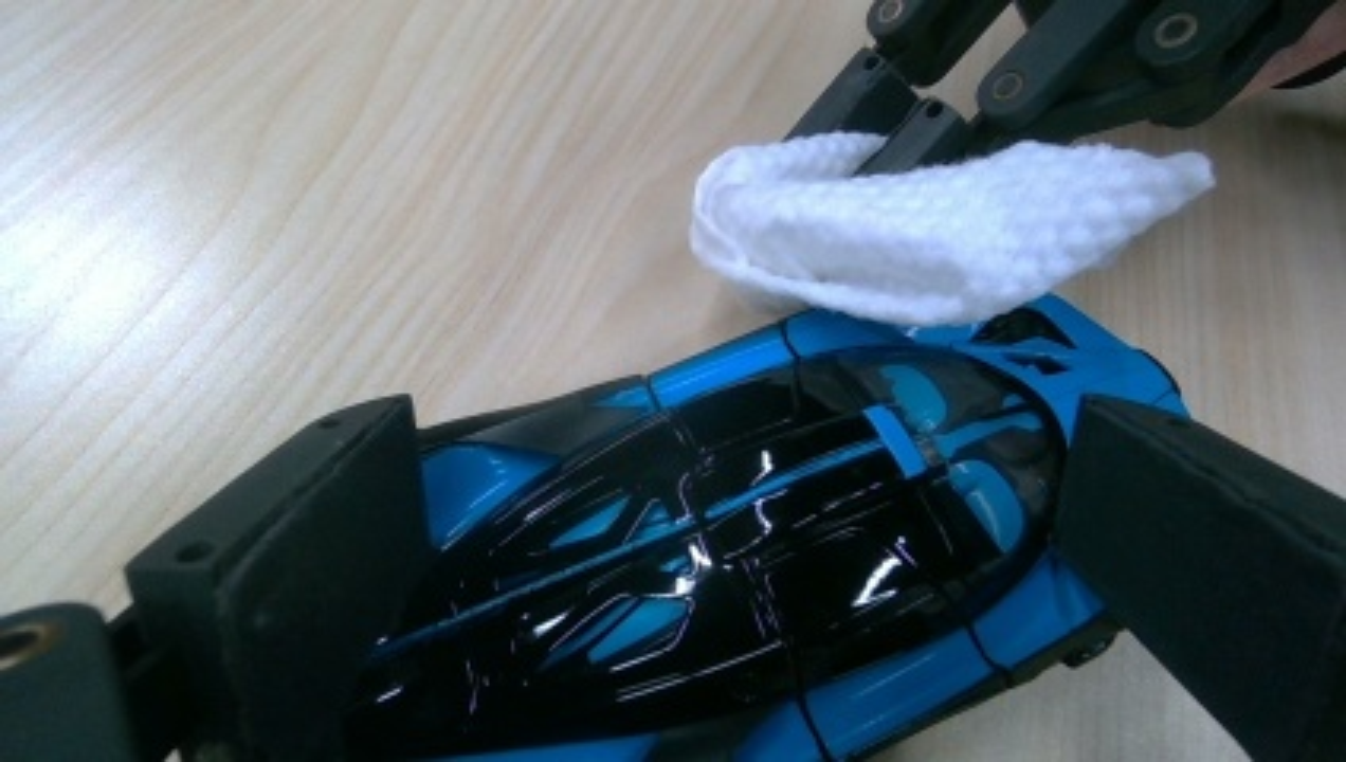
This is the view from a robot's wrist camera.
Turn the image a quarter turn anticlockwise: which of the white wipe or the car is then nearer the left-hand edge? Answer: the white wipe
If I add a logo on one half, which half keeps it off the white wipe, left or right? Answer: left
